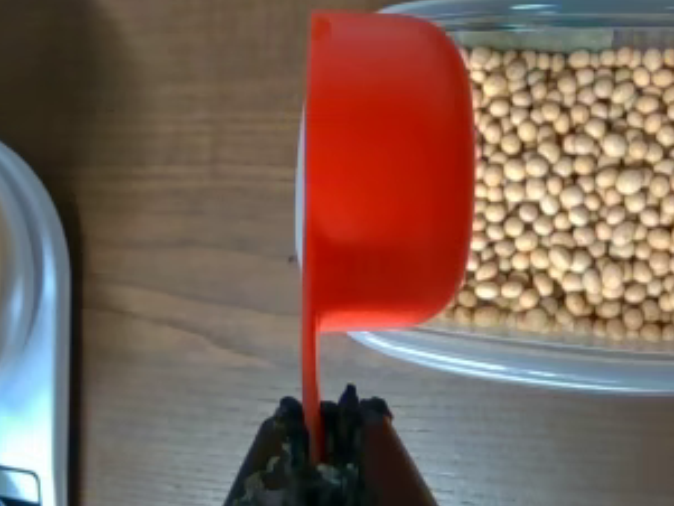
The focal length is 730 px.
Am I right that pixel 451,413 is closer to the camera than pixel 343,502, or not? Reply YES or NO.
Answer: NO
Estimate the camera's range to pixel 142,473. Roughly is fine.
Answer: 346 mm
Distance of pixel 462,413 from the lens? Roughly is fine.
Answer: 304 mm
which is nearer, pixel 23,175 or pixel 287,424
Answer: pixel 287,424
What is the depth value of pixel 289,81? Roughly is fine.
Answer: 320 mm
